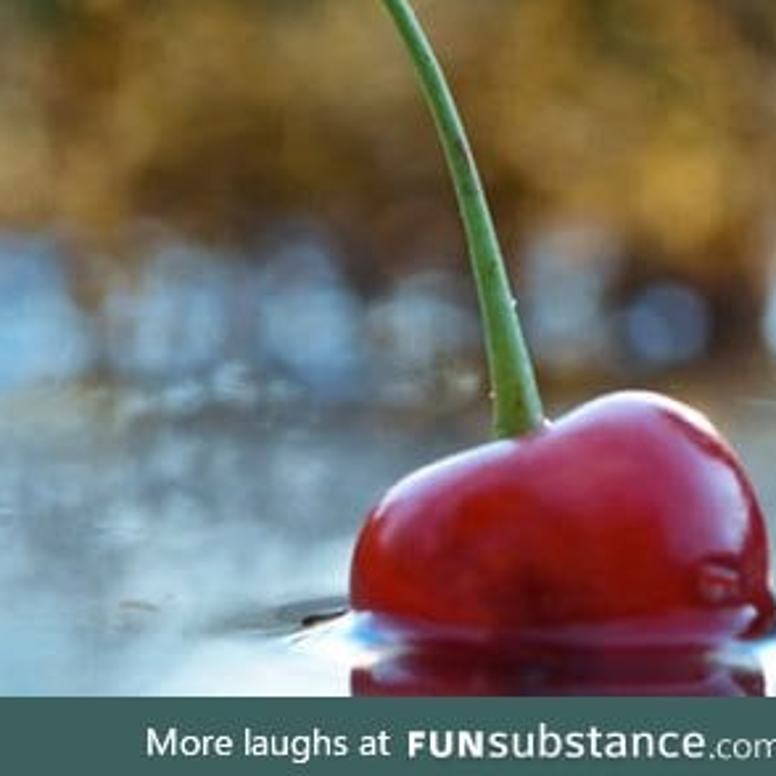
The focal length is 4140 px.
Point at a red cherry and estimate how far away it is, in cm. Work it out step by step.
Position in the image: (574, 537)
Edge pixels: (357, 552), (764, 521)
Span in the image = √((764 - 357)² + (552 - 521)²) = 408 px
Physical span ≈ 2.3 cm
Depth = focal length · physical span / span in the image = 4140 · 2.3 / 408 = 23.3 cm
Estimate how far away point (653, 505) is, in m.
0.24
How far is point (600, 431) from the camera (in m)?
0.24
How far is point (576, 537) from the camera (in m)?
0.24
